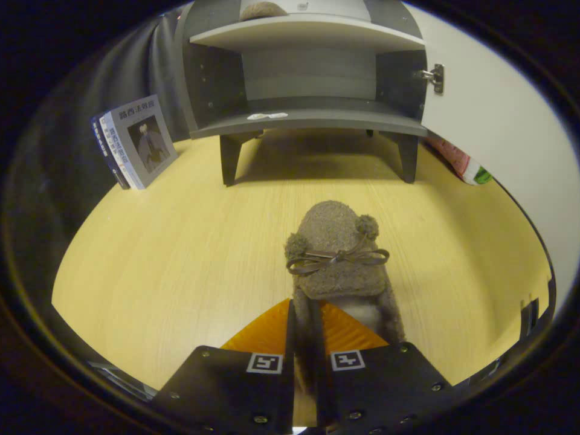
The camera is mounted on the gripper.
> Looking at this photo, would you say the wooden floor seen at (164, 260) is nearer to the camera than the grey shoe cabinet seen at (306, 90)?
Yes.
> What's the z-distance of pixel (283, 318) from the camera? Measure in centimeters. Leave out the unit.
11.5
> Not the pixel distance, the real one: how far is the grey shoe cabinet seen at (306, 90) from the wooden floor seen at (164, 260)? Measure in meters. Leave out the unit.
0.515
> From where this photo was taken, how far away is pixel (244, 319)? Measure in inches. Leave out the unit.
6.4
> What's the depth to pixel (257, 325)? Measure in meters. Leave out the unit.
0.103
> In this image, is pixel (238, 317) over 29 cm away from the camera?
No.
